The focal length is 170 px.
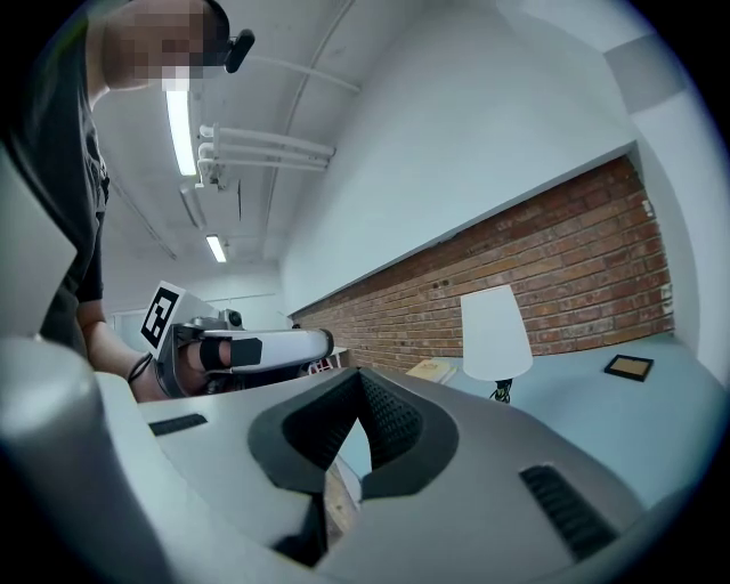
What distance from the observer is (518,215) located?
58.9cm

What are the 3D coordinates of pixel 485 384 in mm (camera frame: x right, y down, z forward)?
(487, 398, 558)

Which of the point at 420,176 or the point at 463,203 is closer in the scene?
the point at 463,203

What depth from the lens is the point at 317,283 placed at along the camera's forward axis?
7.236ft

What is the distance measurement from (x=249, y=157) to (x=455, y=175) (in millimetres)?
2067

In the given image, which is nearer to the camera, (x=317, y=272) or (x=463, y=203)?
(x=463, y=203)

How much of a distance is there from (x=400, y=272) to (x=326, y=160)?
5.226 feet

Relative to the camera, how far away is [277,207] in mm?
2746

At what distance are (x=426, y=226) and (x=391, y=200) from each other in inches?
13.02

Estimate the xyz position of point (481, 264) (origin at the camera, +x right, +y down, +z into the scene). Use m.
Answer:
(0.589, -0.115, 0.767)

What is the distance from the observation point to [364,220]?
1291mm

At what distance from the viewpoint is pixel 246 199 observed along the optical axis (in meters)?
2.401

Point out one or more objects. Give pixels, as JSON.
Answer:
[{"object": "lamp", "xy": [495, 332]}]

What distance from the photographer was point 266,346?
0.382 ft

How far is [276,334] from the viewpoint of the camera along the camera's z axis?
0.121 metres

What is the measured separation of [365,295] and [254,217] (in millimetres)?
2879

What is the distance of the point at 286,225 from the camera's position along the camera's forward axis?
3351mm
